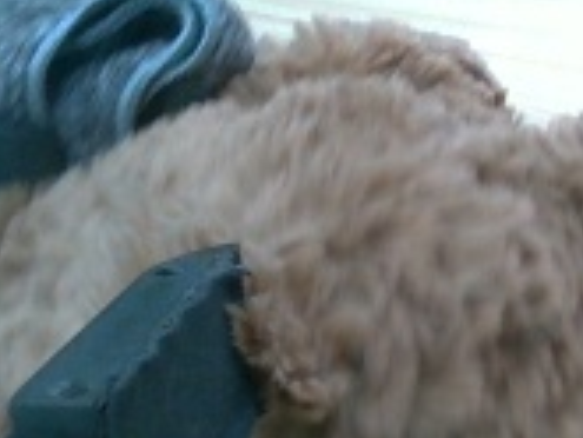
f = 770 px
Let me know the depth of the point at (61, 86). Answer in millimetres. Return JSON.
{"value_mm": 221}
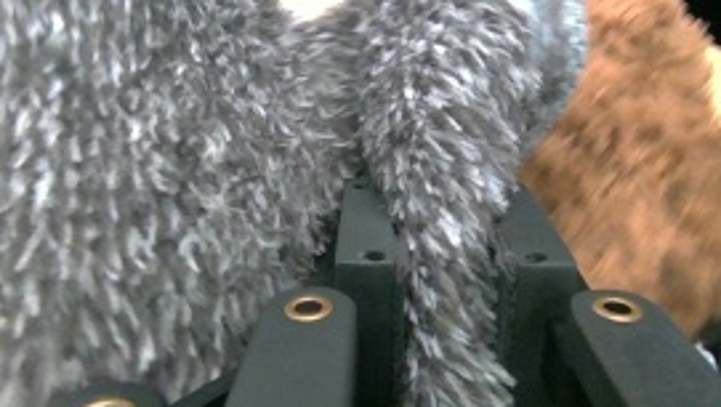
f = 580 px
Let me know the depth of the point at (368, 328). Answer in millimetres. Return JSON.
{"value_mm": 85}
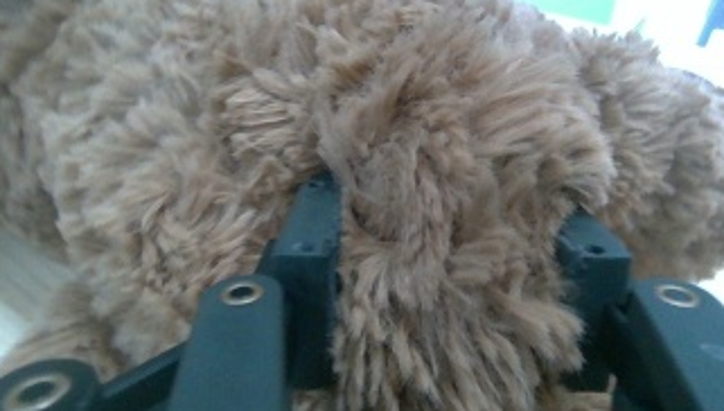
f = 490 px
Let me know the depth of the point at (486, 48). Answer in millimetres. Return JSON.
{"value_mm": 82}
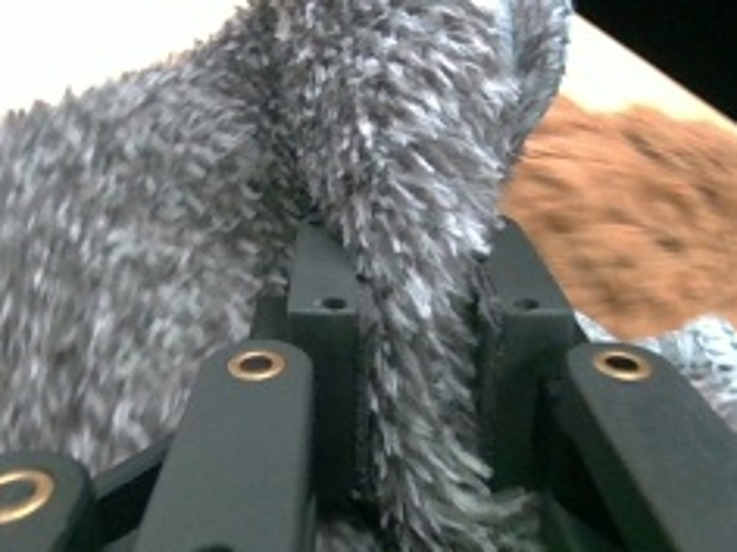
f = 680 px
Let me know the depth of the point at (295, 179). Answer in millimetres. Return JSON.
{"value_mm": 129}
